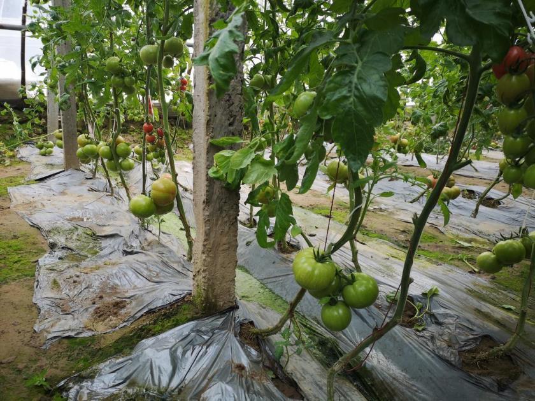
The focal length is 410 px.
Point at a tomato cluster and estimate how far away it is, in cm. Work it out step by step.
Location: (333, 287)
Endpoints: (295, 256), (361, 308)
Span in the image = sqrt((361 - 295)**2 + (308 - 256)**2) = 84 px
Actual span ~ 15.3 cm
Depth = focal length * actual span / span in the image = 410 * 15.3 / 84 = 74.7 cm
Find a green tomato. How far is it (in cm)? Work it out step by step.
Location: (313, 270)
Endpoints: (295, 257), (330, 283)
Span in the image = sqrt((330 - 295)**2 + (283 - 257)**2) = 44 px
Actual span ~ 7.6 cm
Depth = focal length * actual span / span in the image = 410 * 7.6 / 44 = 70.8 cm
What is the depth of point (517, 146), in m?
0.602
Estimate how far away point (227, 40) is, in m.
0.488
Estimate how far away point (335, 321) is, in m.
0.754
